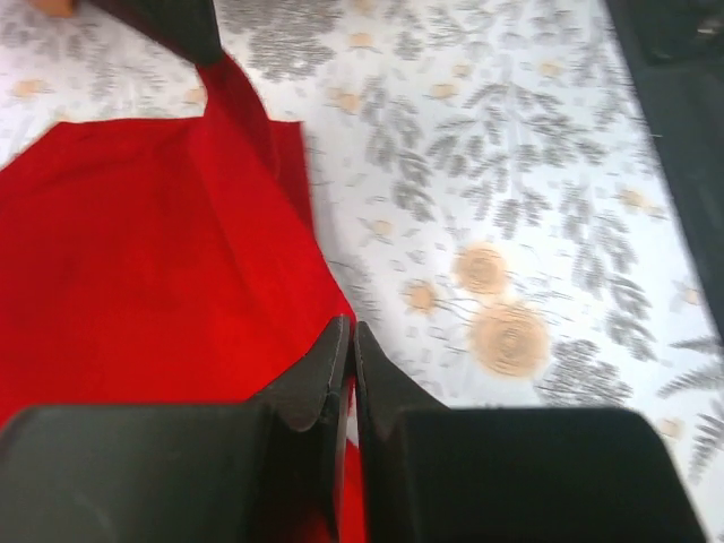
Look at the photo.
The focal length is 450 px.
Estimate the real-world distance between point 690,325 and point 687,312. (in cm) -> 0.7
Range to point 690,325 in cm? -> 23.9
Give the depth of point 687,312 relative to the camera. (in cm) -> 24.1
